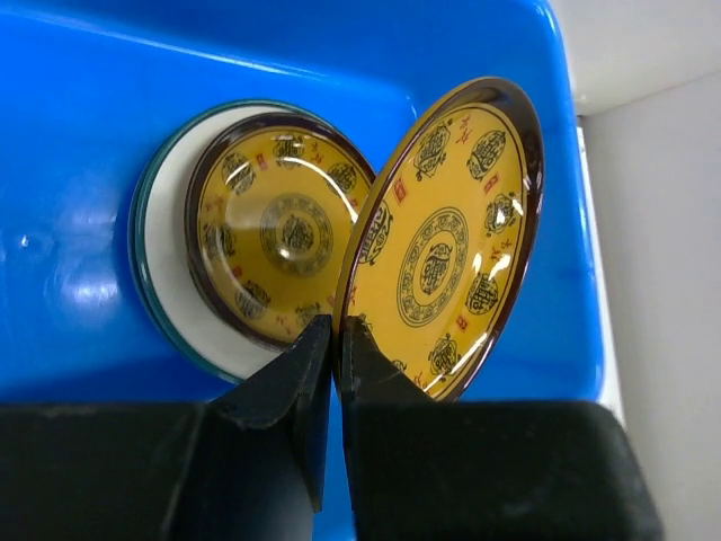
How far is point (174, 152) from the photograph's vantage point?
230 mm

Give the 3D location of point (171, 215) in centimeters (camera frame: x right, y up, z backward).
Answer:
(-9.9, 3.2, -22.8)

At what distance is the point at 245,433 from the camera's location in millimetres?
42

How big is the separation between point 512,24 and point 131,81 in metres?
0.26

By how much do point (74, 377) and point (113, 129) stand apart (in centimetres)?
13.3

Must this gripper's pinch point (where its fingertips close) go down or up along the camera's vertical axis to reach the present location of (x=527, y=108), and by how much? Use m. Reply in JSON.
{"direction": "up", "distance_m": 0.088}

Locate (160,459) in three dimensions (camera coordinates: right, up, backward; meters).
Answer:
(-0.014, -0.013, -0.031)

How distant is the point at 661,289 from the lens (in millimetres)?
620

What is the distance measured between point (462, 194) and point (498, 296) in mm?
65

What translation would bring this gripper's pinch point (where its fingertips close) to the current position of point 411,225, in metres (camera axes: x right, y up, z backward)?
(0.024, 0.036, -0.020)

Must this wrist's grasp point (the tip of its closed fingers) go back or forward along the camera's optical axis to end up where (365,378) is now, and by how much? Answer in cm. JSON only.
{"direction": "back", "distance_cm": 5.9}

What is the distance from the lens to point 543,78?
1.068 ft

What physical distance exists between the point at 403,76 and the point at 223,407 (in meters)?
0.35

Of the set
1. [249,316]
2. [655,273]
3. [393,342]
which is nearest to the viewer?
[393,342]

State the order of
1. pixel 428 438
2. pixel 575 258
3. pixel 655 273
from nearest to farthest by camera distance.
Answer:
pixel 428 438, pixel 575 258, pixel 655 273

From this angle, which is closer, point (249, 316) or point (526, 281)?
point (249, 316)

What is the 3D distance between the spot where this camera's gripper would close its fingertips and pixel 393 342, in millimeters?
45

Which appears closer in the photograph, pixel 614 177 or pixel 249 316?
pixel 249 316

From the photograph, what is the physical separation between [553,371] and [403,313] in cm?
20.0

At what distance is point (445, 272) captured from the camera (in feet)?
0.67

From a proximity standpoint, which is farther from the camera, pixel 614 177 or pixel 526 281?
pixel 614 177

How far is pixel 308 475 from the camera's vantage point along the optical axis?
0.08 m

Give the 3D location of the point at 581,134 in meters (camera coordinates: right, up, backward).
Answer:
(0.334, 0.217, -0.669)

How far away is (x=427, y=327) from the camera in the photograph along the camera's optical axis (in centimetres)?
20.9

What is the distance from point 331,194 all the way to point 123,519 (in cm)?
28.3

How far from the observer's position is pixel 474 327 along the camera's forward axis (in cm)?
22.7

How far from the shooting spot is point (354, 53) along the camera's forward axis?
12.77 inches
